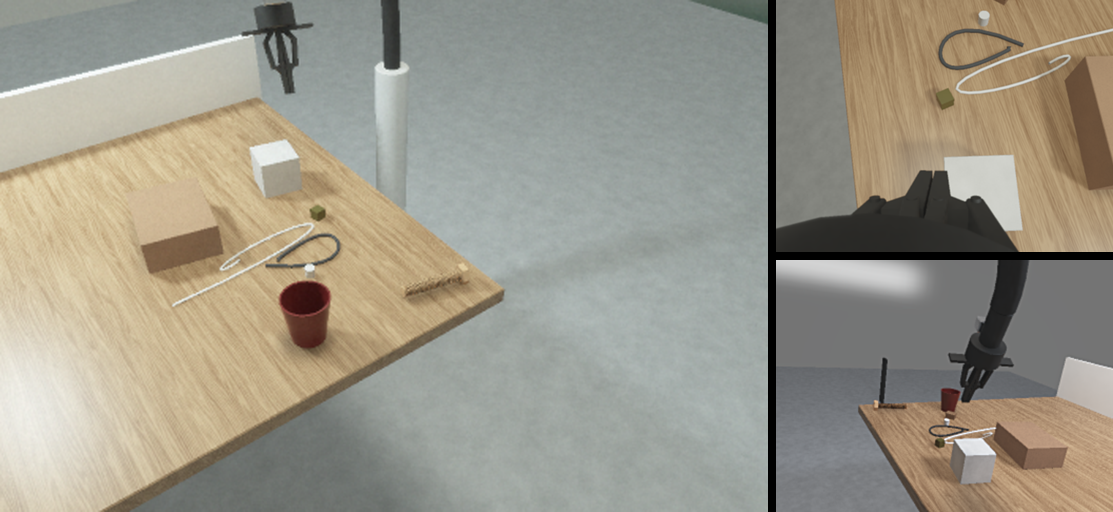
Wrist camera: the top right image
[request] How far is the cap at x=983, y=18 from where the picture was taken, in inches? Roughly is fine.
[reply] Depth: 16 inches.
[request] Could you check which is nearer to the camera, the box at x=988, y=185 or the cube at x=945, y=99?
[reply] The box, by the look of it.
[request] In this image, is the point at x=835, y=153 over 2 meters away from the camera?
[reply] no
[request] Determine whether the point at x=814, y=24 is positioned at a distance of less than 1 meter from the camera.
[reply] no
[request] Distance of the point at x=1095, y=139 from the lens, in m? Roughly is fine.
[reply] Estimated at 0.31 meters.
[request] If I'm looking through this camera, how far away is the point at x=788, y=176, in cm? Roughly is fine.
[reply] Looks like 126 centimeters.
